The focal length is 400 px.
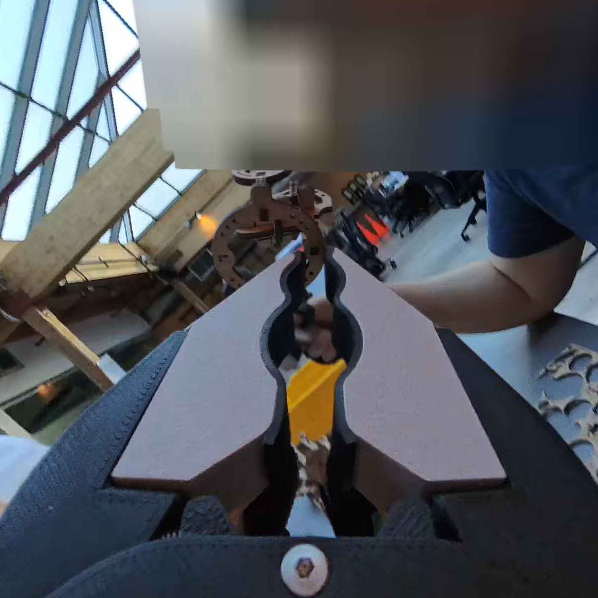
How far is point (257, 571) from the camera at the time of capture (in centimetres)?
5.1

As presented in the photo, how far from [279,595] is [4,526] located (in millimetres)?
42

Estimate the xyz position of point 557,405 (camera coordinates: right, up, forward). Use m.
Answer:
(0.265, -0.109, 0.402)

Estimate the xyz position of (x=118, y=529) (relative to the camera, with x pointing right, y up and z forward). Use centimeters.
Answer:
(-2.6, -3.3, 6.0)

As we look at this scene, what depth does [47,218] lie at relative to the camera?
4.678 meters

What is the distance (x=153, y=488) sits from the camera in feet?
0.216

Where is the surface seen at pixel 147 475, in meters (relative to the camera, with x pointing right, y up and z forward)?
(-0.024, -0.028, 0.067)

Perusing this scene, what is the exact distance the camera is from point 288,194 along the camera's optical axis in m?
0.146

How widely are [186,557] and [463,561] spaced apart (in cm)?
3.5

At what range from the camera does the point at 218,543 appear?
2.15 inches

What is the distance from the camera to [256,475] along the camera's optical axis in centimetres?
7.3

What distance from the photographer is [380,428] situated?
0.072 metres

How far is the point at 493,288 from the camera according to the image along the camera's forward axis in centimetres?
50.2

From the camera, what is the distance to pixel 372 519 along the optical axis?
430mm
